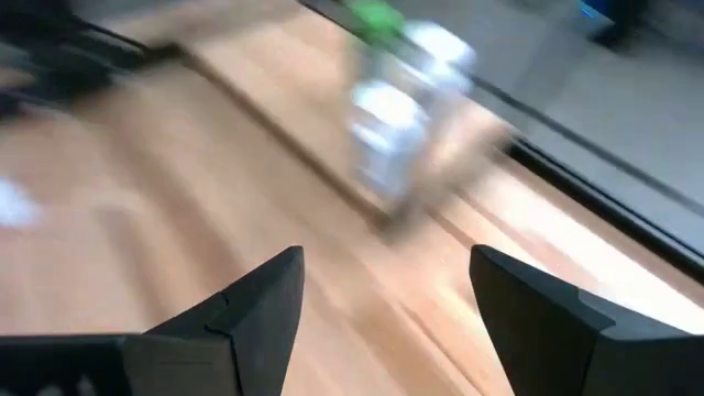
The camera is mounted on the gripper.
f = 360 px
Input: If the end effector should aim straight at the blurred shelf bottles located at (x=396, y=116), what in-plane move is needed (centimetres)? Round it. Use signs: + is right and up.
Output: +2, +2
